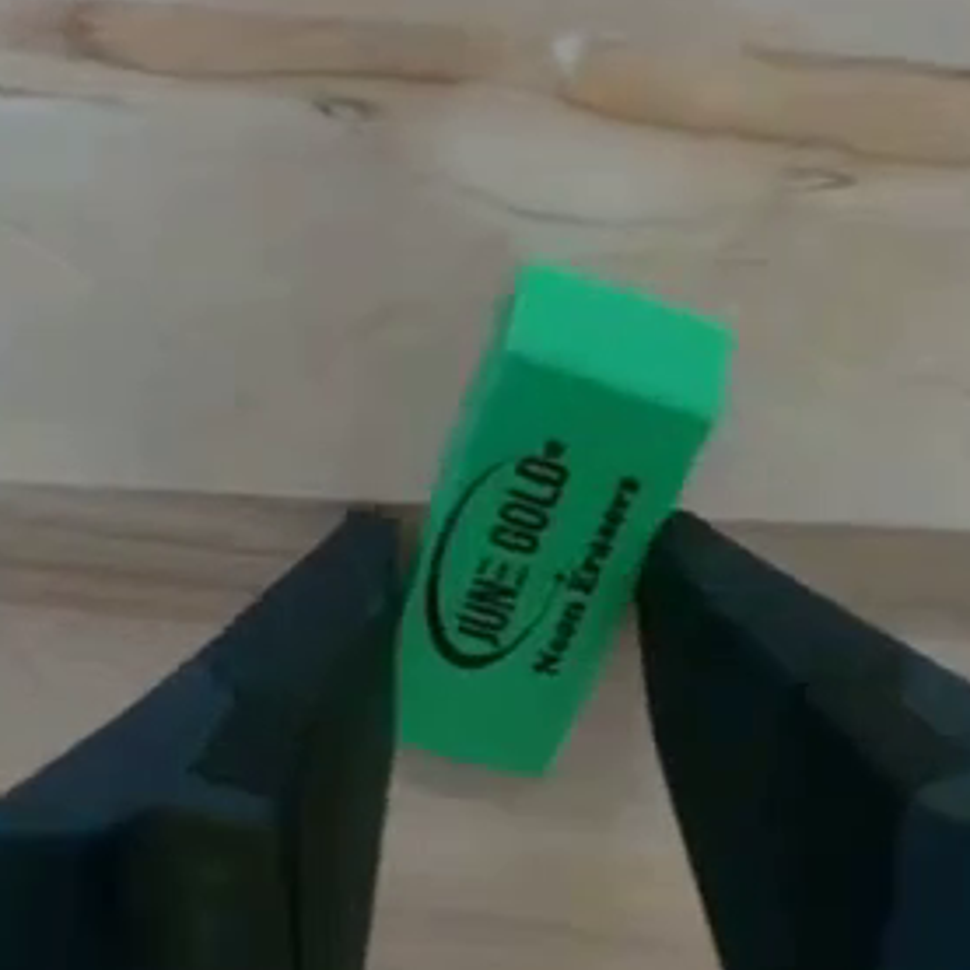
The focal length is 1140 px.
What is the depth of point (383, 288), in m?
0.09
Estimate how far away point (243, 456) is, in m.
0.10
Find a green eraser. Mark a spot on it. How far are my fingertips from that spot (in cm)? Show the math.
Where the fingertips would meet: at (533, 561), depth ~ 10.9 cm
Green eraser: at (551, 523), depth ~ 9.6 cm
Forward = object depth - fingertip depth = 9.6 - 10.9 = -1.3 cm
Right of the fingertips ~ 0.0 cm
Down from the fingertips ~ -0.5 cm
Distance = sqrt(forward**2 + right**2 + down**2) = sqrt((-1.3)**2 + 0.0**2 + (-0.5)**2) = 1.4 cm
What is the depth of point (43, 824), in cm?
3.5
